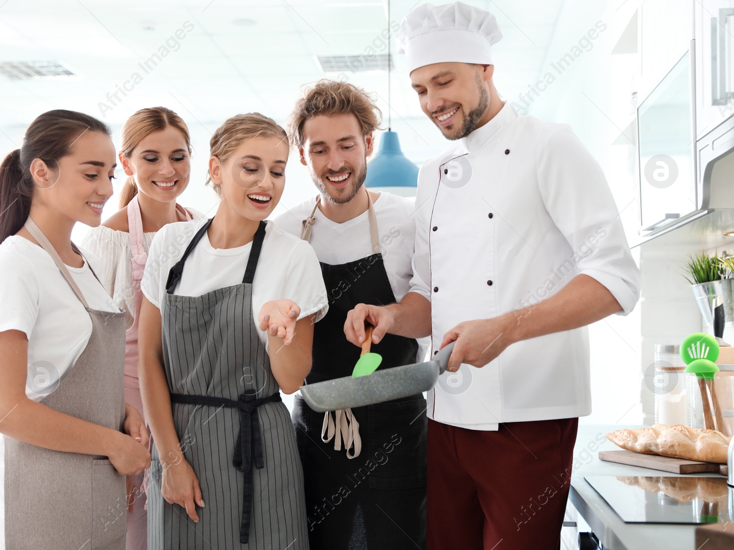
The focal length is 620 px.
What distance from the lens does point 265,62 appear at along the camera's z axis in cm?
458

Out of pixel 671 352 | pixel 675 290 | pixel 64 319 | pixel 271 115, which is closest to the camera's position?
pixel 64 319

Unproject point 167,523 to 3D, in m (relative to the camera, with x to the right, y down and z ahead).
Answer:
(-0.39, 0.48, 1.20)

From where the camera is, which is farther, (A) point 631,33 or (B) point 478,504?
(A) point 631,33

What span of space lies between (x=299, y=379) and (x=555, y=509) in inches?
21.1

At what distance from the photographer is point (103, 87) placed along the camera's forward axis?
16.5 feet

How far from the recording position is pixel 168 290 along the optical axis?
1264 millimetres

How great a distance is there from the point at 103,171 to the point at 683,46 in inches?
54.4

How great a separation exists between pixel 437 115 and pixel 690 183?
67 cm

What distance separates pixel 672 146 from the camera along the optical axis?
1.66 meters

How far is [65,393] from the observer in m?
1.10

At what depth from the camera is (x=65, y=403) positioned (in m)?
1.10

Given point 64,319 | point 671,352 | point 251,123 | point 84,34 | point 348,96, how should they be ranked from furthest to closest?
point 84,34
point 671,352
point 348,96
point 251,123
point 64,319

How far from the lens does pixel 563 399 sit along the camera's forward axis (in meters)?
1.18

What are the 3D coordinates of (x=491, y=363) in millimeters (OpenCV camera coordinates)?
(243, 173, 1218)

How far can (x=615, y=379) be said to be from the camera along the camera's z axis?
3.35 meters

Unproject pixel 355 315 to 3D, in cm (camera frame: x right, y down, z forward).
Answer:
(-2, 8, 125)

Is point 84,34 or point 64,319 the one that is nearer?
point 64,319

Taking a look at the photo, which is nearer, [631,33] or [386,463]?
[386,463]

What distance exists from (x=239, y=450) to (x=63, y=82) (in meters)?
4.67

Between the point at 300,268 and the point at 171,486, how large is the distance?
0.49 metres

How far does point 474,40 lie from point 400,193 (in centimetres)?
166

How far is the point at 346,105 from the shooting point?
1551mm
